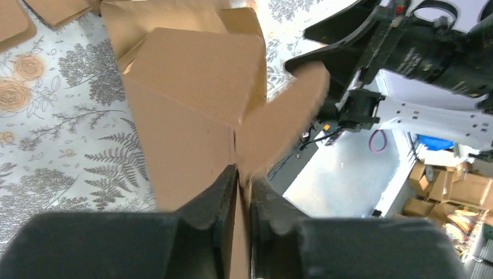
Horizontal alignment with the floral cloth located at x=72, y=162 requires moving which way, left or right? left
How far left or right should I steer the arm to line up with the cardboard located at x=17, y=27 in cm? left 25.7 cm
how much further does the gripper need to advance to be level with the floral cloth
[cm] 11.9 cm
Give the depth of the cardboard located at x=17, y=27 relative to the camera. [cm] 28.0 cm
